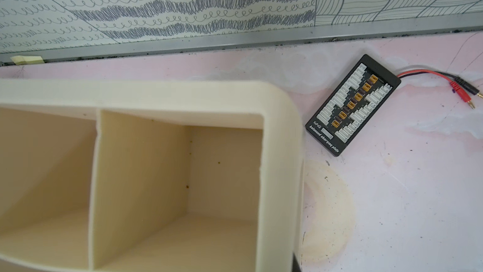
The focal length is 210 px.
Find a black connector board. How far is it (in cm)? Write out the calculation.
Location: (369, 83)
Opposite edges: (319, 142), (383, 67)
Apparent size = √((383 − 319)² + (142 − 67)²) = 99 px
True size ≈ 14.3 cm
Depth = focal length × true size ÷ apparent size = 210 × 14.3 ÷ 99 = 30.3 cm
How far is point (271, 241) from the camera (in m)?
0.062
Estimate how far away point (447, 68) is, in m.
0.315
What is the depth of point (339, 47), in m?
0.346
